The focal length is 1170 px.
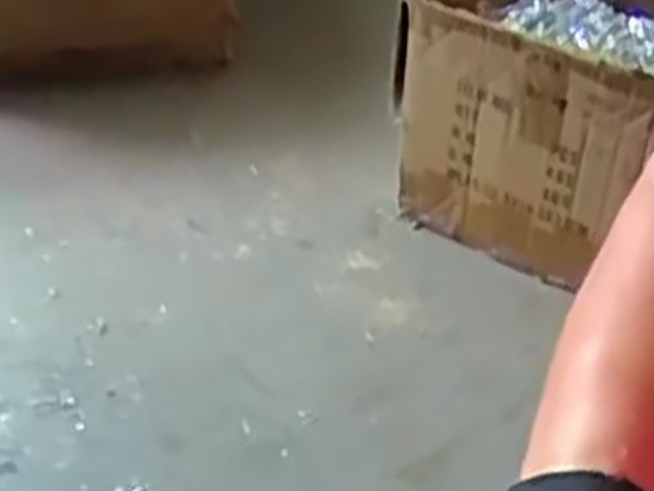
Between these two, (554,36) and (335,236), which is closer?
(554,36)

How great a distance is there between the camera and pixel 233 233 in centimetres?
162.1

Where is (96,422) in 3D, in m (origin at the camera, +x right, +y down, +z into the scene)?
(-0.262, 0.203, 1.354)

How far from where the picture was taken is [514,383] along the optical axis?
1.342 meters

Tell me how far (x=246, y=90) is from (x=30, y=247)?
0.632m

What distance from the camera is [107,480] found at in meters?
1.300

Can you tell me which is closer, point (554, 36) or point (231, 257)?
point (554, 36)

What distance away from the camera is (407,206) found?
156.2cm

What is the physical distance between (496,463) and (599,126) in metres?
0.389

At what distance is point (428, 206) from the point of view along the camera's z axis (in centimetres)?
154.0

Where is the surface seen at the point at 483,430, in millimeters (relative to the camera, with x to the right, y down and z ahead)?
(176, 209, 1304)

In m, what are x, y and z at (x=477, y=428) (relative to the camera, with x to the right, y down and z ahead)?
(0.170, 0.207, 1.307)

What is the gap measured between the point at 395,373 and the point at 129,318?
34.6 centimetres

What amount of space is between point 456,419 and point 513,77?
1.286 feet

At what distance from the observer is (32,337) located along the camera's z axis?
4.714 feet

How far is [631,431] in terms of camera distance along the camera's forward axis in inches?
14.24

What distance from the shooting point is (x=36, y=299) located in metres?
1.468

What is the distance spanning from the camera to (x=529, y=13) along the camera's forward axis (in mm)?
1390

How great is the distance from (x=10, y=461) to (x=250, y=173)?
2.033 feet
